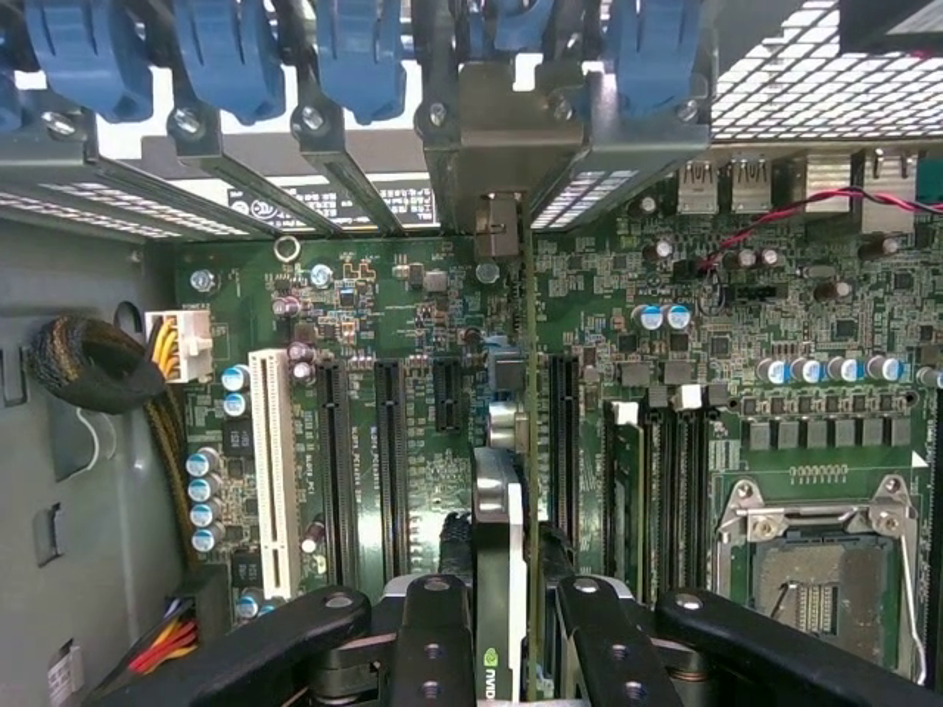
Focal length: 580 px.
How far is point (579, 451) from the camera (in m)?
0.210
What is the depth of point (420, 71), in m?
0.091
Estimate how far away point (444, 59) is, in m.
0.090
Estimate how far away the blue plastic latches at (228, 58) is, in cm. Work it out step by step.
Physical size ≈ 1.3 cm
Edge pixels: (184, 68), (276, 48)
Size in pixels = √((276 - 184)² + (68 - 48)²) = 94 px
Depth = focal length · physical size / size in pixels = 580 · 1.3 / 94 = 8.0 cm
